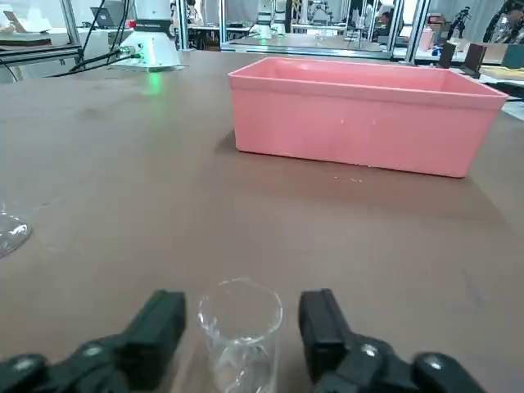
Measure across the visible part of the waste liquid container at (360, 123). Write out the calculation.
Physical size ≈ 30.1 cm
Opposite edges: (231, 96), (489, 128)
Apparent size = √((489 − 231)² + (128 − 96)²) = 260 px
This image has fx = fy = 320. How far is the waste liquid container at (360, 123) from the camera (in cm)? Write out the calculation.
Depth = focal length × physical size ÷ apparent size = 320 × 30.1 ÷ 260 = 37.0 cm
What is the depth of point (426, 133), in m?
0.371
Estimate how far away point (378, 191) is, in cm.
35.6
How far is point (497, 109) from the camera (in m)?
0.339
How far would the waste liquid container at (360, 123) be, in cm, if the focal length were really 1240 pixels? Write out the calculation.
Depth = focal length × physical size ÷ apparent size = 1240 × 30.1 ÷ 260 = 143.6 cm
